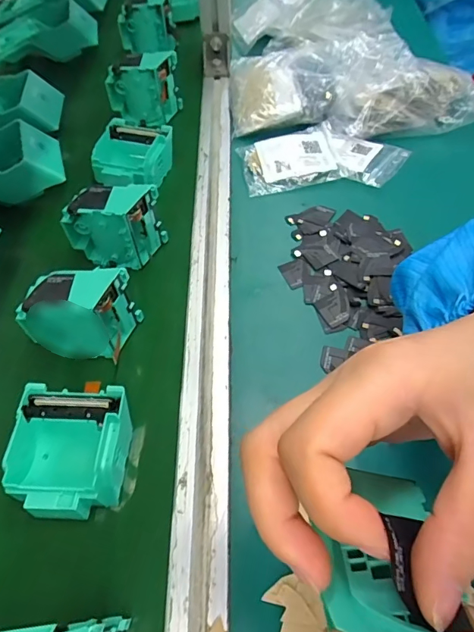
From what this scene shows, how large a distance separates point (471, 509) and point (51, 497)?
9.82 inches

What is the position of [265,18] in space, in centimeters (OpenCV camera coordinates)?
(4.0, -41.5, 59.0)

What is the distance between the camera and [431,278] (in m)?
0.237

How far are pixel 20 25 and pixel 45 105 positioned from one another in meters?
0.254

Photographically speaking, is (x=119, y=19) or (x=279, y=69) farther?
(x=119, y=19)

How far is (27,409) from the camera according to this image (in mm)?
310

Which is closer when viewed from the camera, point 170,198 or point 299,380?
point 299,380

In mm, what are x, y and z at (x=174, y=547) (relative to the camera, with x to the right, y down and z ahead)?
(-41, 152, 290)

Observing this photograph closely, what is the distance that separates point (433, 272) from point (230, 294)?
7.61 inches

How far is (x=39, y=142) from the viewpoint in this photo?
0.451 metres

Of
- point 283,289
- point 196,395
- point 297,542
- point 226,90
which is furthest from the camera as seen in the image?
point 226,90

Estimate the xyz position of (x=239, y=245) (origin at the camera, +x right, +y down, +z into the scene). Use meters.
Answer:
(0.002, -0.069, 0.420)

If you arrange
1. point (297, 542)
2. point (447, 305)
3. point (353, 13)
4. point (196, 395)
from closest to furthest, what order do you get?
1. point (297, 542)
2. point (447, 305)
3. point (196, 395)
4. point (353, 13)

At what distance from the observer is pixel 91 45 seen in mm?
606

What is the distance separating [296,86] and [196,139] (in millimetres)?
136

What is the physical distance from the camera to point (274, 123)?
0.493m

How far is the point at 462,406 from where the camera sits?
13.6 centimetres

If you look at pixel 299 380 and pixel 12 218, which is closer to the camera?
pixel 299 380

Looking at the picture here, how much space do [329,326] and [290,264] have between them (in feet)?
0.241

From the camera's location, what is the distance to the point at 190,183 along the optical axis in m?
0.512

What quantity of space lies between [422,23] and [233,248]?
2.306 feet

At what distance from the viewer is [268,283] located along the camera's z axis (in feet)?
1.301

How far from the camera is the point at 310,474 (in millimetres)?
129
